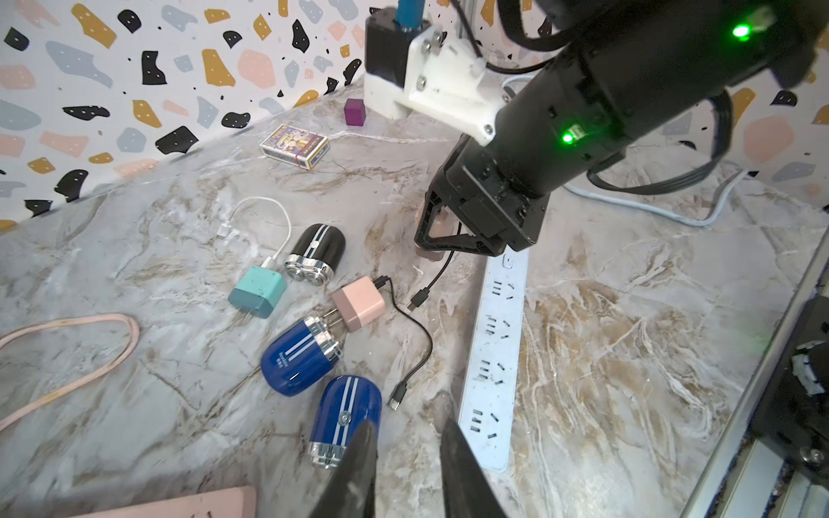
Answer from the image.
What lateral offset separates the blue striped electric shaver at pixel (x=346, y=413) from the gripper's fingertips?
[A] right: 5.3 centimetres
[B] left: 5.3 centimetres
B
Hey, is the pale blue power strip at pixel (x=493, y=349) within 9 centimetres of your fingertips right now?
[A] No
[B] Yes
A
What is the distance between the camera and the blue striped electric shaver at pixel (x=346, y=413)?
[A] 36.5 centimetres
[B] 24.4 centimetres
[C] 16.3 centimetres
B
